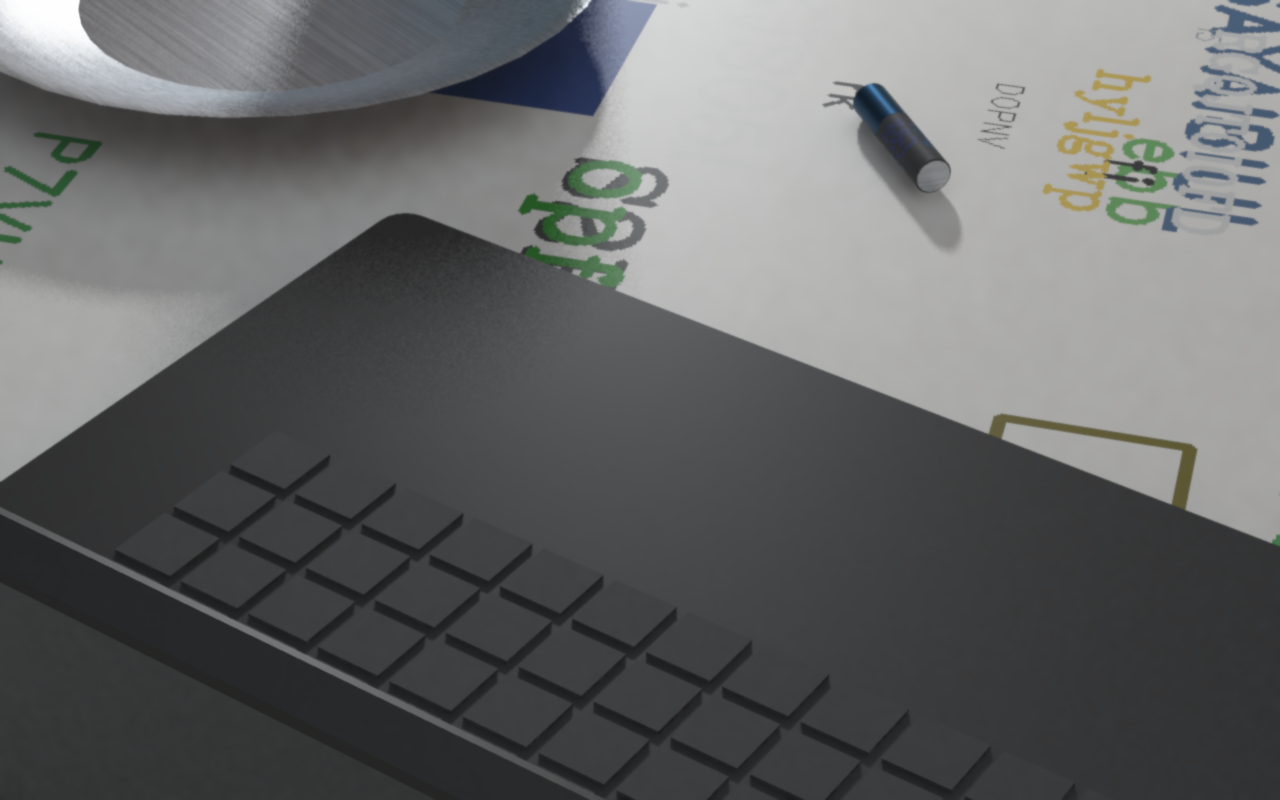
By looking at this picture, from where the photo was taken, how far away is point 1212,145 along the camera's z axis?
2.664 feet

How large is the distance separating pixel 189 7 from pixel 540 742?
13.67 inches

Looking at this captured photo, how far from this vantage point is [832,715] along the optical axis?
1.961ft

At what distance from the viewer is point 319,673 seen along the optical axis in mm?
319

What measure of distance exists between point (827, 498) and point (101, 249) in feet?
0.716

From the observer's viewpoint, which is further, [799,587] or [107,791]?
[799,587]

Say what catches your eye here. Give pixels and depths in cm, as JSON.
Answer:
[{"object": "battery", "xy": [901, 138], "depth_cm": 79.5}]

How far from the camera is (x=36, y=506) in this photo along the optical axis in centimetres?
65.4

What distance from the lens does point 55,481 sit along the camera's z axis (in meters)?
0.662

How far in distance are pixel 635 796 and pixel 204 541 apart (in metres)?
0.124

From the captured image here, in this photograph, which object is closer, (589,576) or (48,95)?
(589,576)

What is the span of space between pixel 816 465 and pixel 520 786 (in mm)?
368

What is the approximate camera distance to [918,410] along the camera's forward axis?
2.254ft

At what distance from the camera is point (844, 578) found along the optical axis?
636 millimetres

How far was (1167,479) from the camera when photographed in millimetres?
686

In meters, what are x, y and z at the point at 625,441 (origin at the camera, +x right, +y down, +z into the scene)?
(-0.003, 0.010, 0.676)

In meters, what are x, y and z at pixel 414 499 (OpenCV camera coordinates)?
(-0.050, 0.022, 0.656)

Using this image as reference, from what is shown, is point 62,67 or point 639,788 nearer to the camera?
point 639,788
